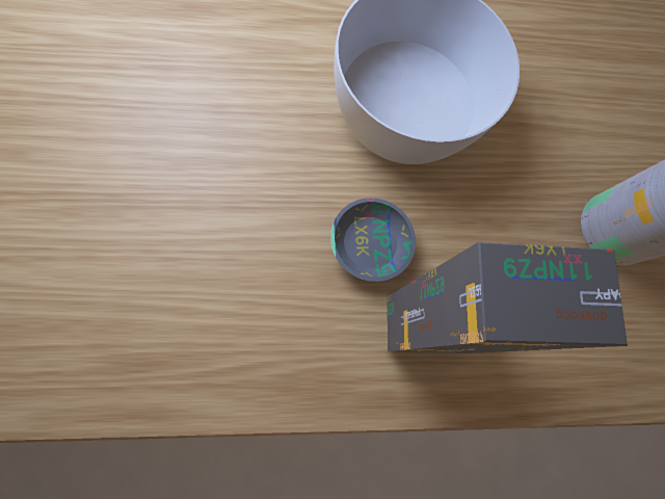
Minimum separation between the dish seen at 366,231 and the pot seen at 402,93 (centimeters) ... 4.1
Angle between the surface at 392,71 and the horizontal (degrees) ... 0
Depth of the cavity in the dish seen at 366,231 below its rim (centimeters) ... 1.3
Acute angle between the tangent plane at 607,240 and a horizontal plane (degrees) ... 90
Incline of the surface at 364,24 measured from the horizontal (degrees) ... 80
